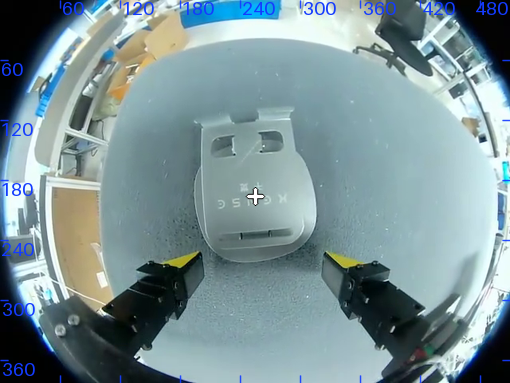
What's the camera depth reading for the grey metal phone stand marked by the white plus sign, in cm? Somewhere near 9.7 centimeters.
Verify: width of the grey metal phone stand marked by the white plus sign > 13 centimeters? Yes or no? no
